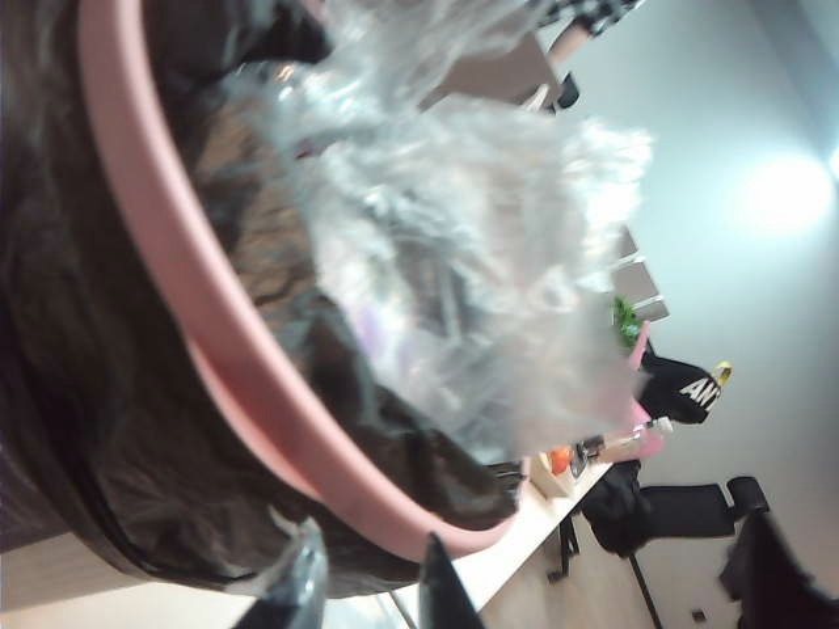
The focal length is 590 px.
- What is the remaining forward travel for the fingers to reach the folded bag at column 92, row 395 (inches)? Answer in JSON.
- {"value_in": 2.3}
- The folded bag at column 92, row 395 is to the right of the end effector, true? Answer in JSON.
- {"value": false}
